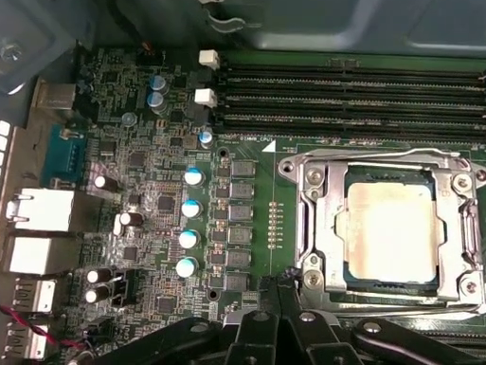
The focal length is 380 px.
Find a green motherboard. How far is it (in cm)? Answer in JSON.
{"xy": [147, 193], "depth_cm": 18.5}
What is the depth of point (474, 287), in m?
0.165
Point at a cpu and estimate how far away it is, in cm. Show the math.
Location: (390, 229)
Endpoints: (336, 227), (436, 235)
Apparent span = sqrt((436 - 336)^2 + (235 - 227)^2) = 100 px
True span ≈ 4.5 cm
Distance = focal length * true span / apparent span = 380 * 4.5 / 100 = 17.1 cm
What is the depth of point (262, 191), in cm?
18.4
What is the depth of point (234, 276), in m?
0.170
